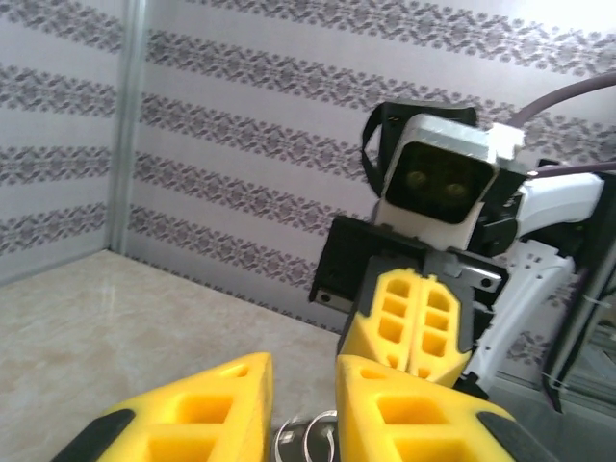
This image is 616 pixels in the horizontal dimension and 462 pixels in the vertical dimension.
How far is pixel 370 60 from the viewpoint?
2.329 feet

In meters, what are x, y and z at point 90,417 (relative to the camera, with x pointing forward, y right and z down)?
(0.456, -0.257, 0.223)

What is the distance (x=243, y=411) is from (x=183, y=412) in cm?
1.5

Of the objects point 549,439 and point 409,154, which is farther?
point 549,439

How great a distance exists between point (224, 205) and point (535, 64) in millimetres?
658

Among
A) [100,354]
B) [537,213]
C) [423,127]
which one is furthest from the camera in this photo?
[100,354]

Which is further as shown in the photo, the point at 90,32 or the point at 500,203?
the point at 90,32

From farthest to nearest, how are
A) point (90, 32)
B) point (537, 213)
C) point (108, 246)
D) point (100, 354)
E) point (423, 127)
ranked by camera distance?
point (108, 246)
point (90, 32)
point (100, 354)
point (537, 213)
point (423, 127)

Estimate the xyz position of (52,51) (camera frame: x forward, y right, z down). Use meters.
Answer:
(0.671, -0.447, -0.328)

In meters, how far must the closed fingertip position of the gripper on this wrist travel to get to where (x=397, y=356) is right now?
0.07

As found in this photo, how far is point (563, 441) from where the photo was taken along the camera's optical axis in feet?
2.03

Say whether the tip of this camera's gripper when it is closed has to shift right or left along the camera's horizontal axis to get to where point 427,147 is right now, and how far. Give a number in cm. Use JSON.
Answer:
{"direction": "right", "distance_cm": 5.3}

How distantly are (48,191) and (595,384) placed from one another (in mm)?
1218

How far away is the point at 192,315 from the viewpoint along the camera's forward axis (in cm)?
72.0

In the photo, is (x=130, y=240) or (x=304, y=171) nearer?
(x=304, y=171)

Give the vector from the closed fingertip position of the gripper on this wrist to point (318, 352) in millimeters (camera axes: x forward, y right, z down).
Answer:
(604, 30, 184)

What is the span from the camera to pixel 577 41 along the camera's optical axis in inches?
24.37

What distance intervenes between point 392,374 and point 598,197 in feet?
1.57

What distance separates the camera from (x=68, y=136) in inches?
29.75

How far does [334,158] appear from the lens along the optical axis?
2.531 feet

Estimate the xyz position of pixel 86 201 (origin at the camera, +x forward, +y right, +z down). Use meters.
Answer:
(0.848, -0.486, -0.074)

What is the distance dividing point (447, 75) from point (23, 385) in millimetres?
809

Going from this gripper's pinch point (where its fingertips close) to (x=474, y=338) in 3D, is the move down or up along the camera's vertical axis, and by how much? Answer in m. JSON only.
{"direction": "down", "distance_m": 0.025}

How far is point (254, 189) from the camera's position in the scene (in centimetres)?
83.6

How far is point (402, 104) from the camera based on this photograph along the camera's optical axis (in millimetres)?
253

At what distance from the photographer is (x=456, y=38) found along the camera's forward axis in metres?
0.66

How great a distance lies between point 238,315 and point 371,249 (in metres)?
0.60
